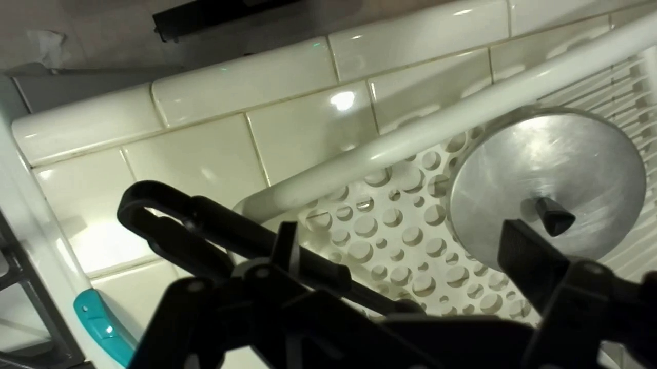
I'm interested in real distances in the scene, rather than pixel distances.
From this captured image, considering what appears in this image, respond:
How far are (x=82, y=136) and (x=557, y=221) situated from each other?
399mm

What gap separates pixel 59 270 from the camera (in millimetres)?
366

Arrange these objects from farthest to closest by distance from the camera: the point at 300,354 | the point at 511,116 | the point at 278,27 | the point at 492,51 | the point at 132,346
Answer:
1. the point at 278,27
2. the point at 132,346
3. the point at 492,51
4. the point at 511,116
5. the point at 300,354

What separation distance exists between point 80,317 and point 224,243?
10.08 inches

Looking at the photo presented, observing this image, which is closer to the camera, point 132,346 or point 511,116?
point 511,116

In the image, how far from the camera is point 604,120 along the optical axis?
0.299m

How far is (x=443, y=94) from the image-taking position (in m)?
0.345

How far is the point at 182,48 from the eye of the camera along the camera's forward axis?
1185 millimetres

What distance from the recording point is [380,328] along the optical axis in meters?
0.085

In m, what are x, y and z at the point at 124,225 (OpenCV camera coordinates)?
(-0.107, 0.020, 0.196)

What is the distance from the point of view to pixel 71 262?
363 mm

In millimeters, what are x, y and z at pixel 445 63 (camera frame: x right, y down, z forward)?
(103, -111, 338)

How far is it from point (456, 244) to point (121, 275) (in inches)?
13.05

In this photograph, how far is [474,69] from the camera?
0.342 meters

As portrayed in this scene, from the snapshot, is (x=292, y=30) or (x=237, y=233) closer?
(x=237, y=233)

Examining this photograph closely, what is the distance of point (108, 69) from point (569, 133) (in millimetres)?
1304

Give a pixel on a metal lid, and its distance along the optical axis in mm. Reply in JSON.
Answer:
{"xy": [543, 180], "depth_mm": 314}

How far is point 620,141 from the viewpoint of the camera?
0.984 ft
